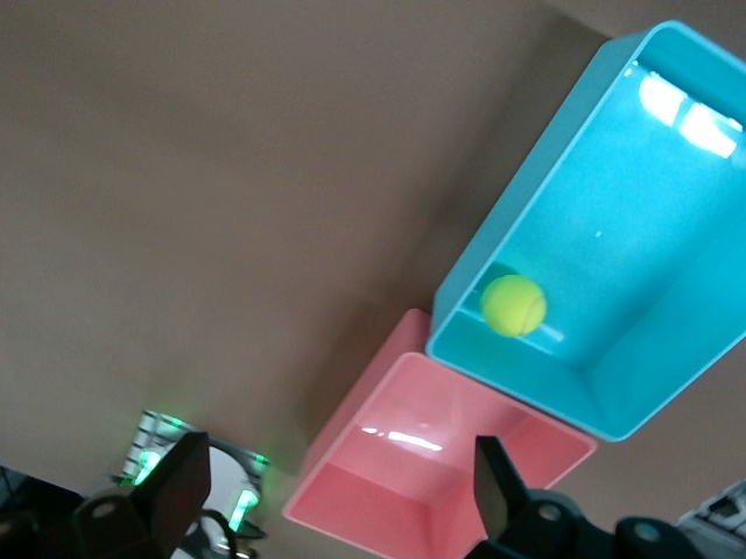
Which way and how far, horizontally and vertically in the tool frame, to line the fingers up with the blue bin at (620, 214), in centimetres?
25.9 right and 9.3 up

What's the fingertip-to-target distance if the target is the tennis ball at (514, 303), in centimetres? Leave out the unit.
32.0

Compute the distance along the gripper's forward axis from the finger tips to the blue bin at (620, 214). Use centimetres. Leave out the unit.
29.5

